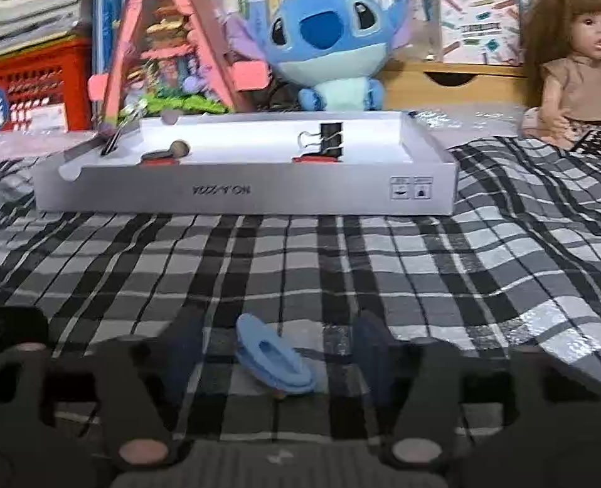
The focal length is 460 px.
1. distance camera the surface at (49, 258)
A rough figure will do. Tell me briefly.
Depth: 25 centimeters.
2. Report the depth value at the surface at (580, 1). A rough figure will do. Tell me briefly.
Its depth is about 43 centimeters.
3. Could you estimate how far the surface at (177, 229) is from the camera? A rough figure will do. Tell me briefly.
It's roughly 28 centimeters from the lens.
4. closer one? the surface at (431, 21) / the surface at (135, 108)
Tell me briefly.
The surface at (135, 108) is closer to the camera.
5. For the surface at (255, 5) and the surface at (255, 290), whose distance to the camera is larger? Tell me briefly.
The surface at (255, 5) lies farther out.
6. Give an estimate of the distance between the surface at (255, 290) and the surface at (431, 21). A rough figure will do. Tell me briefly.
They're about 54 centimeters apart.
